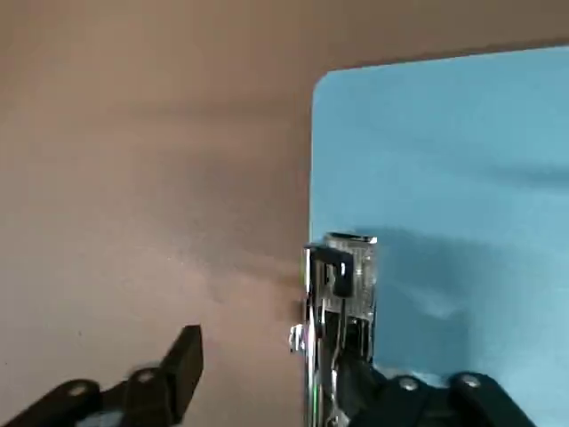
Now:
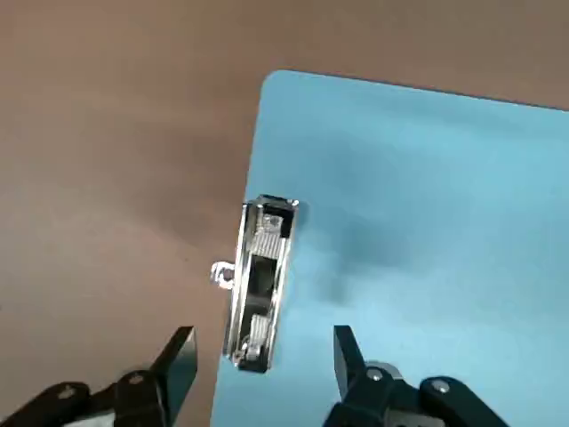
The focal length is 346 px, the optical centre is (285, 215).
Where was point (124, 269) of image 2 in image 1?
[174, 295]
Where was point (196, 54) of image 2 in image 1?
[209, 52]
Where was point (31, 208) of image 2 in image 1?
[92, 241]
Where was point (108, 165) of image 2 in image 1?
[146, 188]
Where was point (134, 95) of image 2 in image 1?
[159, 111]
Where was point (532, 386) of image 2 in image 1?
out of view
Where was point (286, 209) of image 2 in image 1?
moved
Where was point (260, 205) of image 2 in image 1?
moved
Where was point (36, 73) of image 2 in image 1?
[81, 111]
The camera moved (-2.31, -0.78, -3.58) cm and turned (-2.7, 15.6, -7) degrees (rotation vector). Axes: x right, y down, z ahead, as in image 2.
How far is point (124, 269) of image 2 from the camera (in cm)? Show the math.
Same point in image 1: (174, 295)
Lens distortion: small
With the camera's turn undone = (174, 295) rotated by (2.7, -15.6, 7) degrees = (49, 266)
Shift in x = 49 - 124 = -75 px
Pixels from centre = 49 - 285 = -236 px
Depth = (focal length * move right - pixels from centre * move ahead) / shift = (346 * (-2.31) - (-236) * (-3.58)) / (-75) = (-799.26 - 844.88) / (-75) = -1644.14 / (-75) = 21.9 cm
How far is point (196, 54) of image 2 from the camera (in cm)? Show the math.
Same point in image 1: (209, 52)
Lens distortion: small
With the camera's turn undone = (209, 52) rotated by (2.7, -15.6, 7) degrees = (123, -1)
Shift in x = 123 - 196 = -73 px
Pixels from centre = 123 - 285 = -162 px
Depth = (focal length * move right - pixels from centre * move ahead) / shift = (346 * (-2.31) - (-162) * (-3.58)) / (-73) = (-799.26 - 579.96) / (-73) = -1379.22 / (-73) = 18.9 cm
